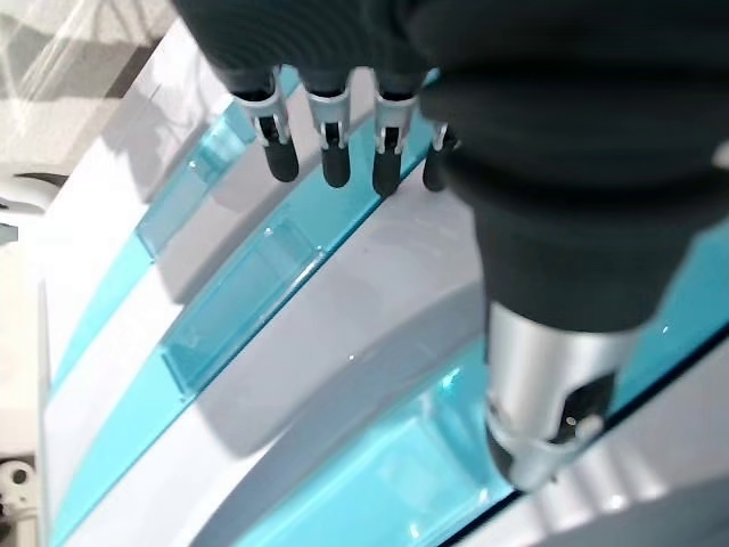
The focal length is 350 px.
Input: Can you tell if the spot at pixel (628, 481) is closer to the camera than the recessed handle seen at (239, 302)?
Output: yes
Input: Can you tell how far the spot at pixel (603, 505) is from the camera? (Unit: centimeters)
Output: Maybe 12.2cm.
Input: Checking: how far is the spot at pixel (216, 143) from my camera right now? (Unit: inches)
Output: Roughly 11.3in from the viewpoint.
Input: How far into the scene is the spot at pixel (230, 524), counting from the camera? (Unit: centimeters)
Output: It's about 19.8cm away.
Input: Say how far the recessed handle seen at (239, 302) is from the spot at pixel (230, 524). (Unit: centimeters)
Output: Looks like 12.9cm.
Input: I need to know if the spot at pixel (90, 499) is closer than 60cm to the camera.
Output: yes
